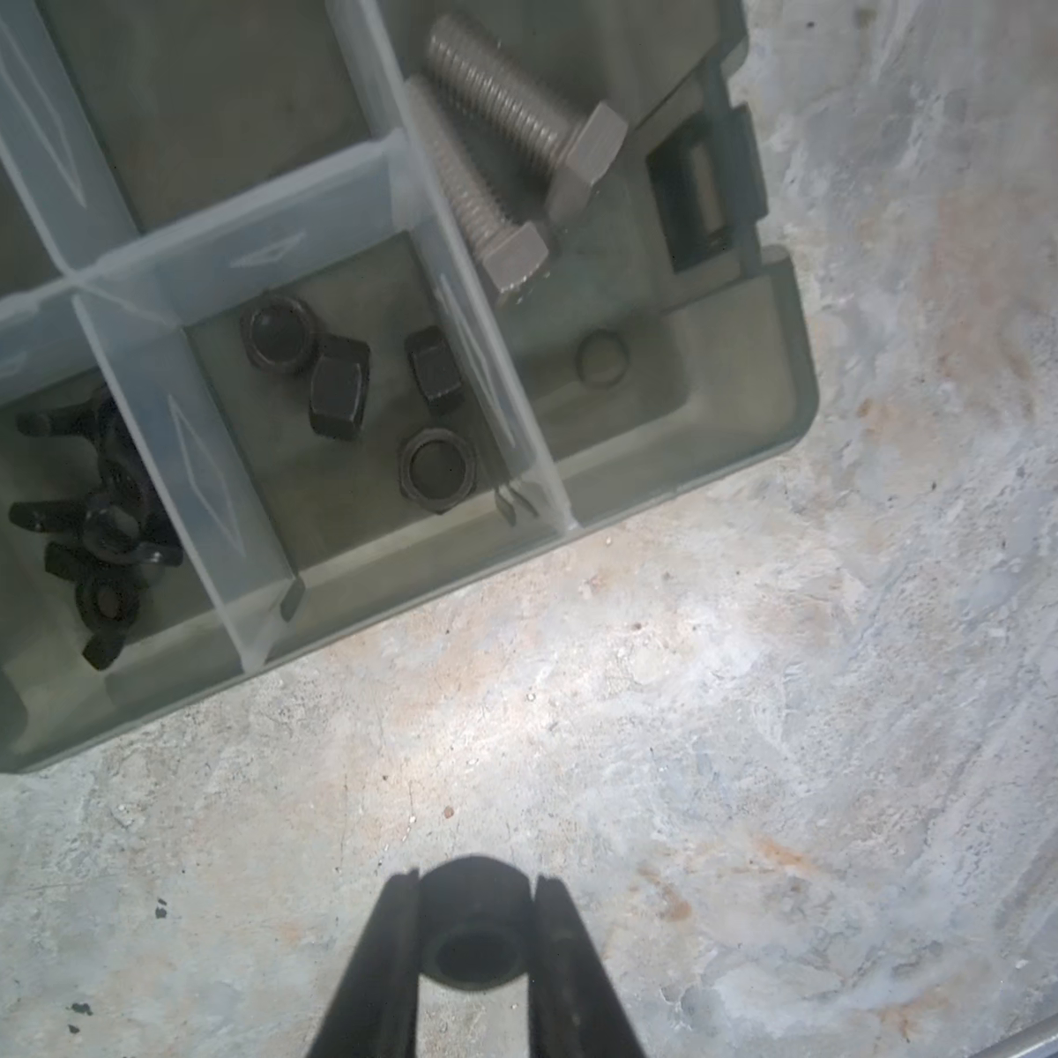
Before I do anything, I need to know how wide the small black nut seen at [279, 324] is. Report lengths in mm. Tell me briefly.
19 mm, roughly.

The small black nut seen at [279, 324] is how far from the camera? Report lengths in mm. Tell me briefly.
About 147 mm.

